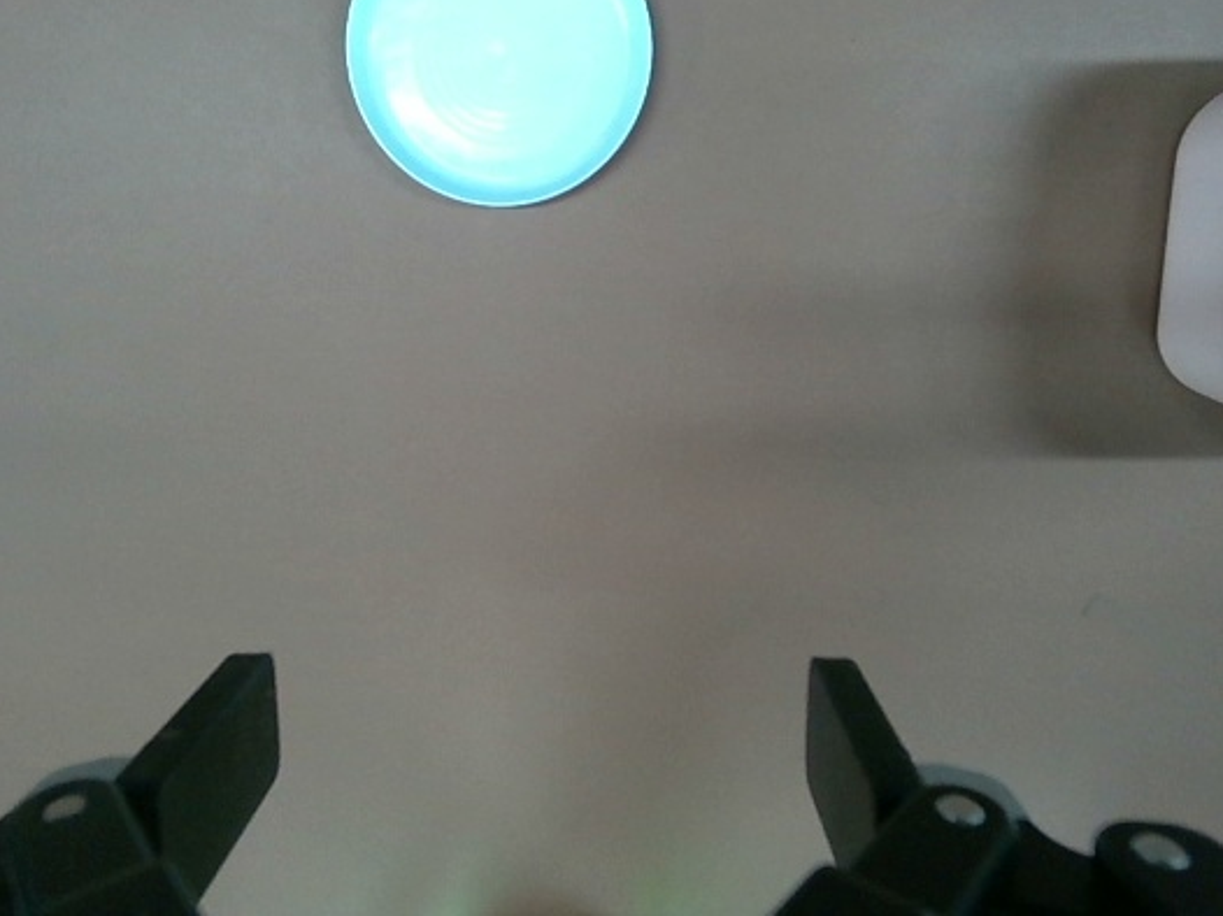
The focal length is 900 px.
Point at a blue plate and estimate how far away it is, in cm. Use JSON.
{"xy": [501, 26], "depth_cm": 55.5}
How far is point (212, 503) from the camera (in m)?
0.620
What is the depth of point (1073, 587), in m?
0.629
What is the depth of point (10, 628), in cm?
63.9
